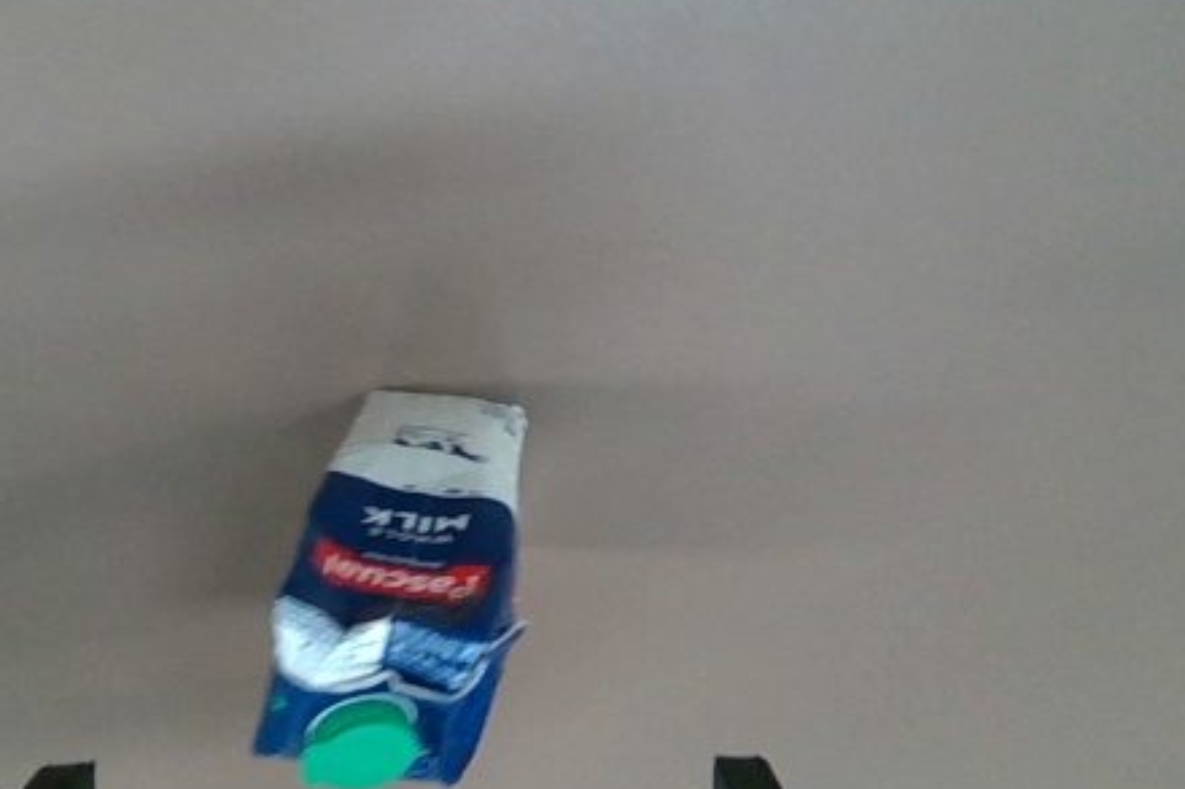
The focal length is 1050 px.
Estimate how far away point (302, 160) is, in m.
0.448
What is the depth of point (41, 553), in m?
0.516
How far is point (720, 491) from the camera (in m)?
0.497
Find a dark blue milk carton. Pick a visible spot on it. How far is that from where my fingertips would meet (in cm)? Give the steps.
Where the fingertips would meet: at (406, 776), depth ≈ 16.4 cm
Dark blue milk carton: at (394, 615), depth ≈ 30.4 cm
Ahead = object depth − fingertip depth = 30.4 − 16.4 = 14.0 cm
Right of the fingertips ≈ -1.3 cm
Down from the fingertips ≈ 0.4 cm
Distance = √(ahead² + right² + down²) = √(14.0² + (-1.3)² + 0.4²) = 14.1 cm
